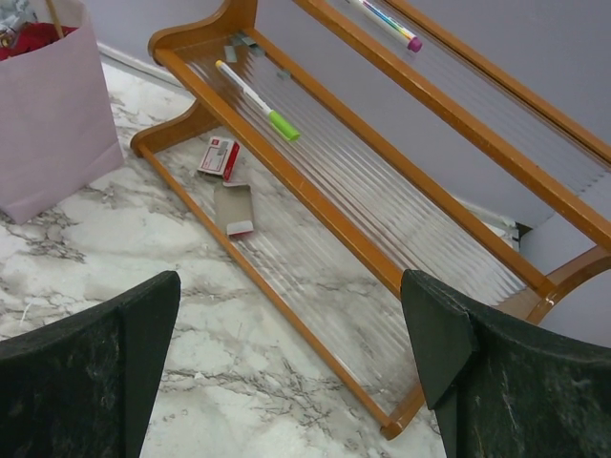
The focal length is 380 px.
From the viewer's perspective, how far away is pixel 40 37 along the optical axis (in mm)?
369

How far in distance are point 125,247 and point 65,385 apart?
41.9 cm

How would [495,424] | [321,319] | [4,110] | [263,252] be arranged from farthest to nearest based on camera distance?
[263,252] > [321,319] > [4,110] > [495,424]

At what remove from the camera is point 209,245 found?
487 mm

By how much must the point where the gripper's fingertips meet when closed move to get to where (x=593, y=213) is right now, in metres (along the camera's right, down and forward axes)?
(0.194, -0.030, 0.094)

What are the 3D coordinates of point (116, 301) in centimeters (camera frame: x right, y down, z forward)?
(-5.5, 2.0, 10.7)

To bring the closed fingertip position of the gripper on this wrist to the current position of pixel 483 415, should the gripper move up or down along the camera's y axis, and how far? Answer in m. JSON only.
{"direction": "down", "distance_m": 0.023}

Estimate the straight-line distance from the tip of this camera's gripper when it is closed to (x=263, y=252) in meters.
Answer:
0.355

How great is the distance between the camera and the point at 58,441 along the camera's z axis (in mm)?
75

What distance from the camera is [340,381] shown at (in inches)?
17.02

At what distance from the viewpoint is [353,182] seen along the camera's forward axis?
0.575 meters

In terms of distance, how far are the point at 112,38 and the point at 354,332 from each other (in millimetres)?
628

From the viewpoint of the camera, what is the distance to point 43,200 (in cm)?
44.6

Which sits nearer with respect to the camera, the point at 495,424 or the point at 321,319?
the point at 495,424

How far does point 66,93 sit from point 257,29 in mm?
252

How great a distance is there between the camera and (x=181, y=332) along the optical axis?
0.420 m

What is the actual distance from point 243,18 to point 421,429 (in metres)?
0.546

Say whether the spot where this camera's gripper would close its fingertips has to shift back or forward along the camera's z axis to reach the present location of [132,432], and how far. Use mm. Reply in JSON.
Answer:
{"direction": "back", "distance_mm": 43}

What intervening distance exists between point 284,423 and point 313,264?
0.197 m

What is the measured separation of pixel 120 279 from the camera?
1.429 feet

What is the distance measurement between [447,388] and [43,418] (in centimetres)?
9.5

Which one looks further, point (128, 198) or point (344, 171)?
point (344, 171)

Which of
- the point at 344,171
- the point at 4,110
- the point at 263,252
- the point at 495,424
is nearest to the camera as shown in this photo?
the point at 495,424

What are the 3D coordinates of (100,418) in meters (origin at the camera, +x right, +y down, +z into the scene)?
(-0.050, 0.045, 0.089)

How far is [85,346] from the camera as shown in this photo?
0.273 ft

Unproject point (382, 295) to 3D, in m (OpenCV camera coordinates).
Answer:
(0.101, 0.087, 0.507)

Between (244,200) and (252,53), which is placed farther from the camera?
(244,200)
